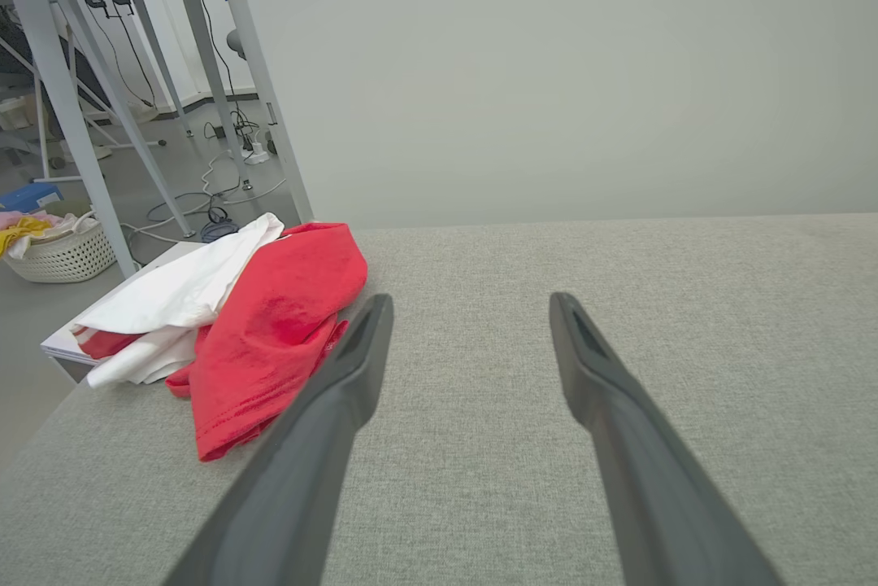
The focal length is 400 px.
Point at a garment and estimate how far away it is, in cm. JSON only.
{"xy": [271, 336], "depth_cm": 26.6}
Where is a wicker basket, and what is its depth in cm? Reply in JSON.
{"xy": [69, 259], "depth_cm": 103.4}
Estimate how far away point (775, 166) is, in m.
0.61
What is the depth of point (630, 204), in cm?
67.5
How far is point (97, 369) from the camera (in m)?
0.27
